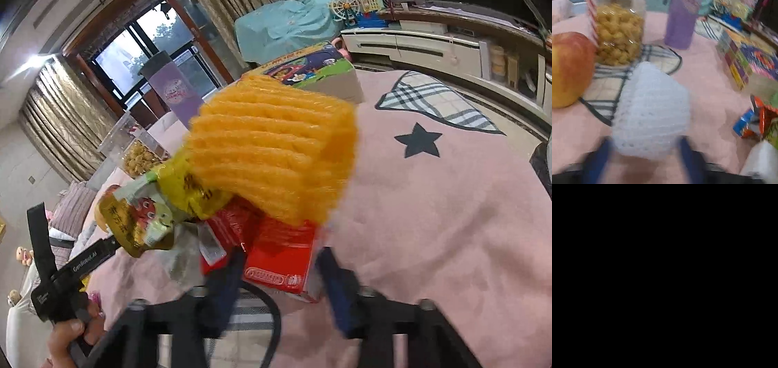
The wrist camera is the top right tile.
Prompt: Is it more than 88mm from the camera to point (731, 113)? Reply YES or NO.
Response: YES.

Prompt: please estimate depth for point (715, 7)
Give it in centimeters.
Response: 153.9cm.

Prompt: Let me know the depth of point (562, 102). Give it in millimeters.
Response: 126mm.

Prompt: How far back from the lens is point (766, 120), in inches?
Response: 5.7in.

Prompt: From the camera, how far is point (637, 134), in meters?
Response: 0.090m.

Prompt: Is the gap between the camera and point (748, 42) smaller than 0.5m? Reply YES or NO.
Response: YES.

